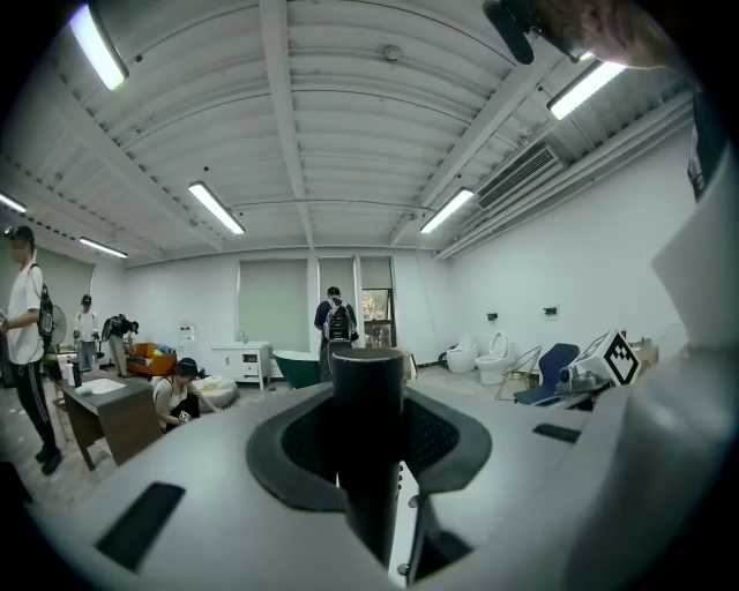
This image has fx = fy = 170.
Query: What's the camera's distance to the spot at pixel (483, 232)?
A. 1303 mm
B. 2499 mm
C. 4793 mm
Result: B.
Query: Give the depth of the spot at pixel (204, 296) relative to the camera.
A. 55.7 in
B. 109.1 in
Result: B.
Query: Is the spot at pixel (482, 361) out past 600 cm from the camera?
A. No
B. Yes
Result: A.
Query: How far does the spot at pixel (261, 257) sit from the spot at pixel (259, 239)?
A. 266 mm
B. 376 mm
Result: B.
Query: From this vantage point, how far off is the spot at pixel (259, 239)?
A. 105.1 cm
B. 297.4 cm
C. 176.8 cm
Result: B.
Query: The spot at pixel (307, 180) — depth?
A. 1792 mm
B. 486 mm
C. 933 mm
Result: A.
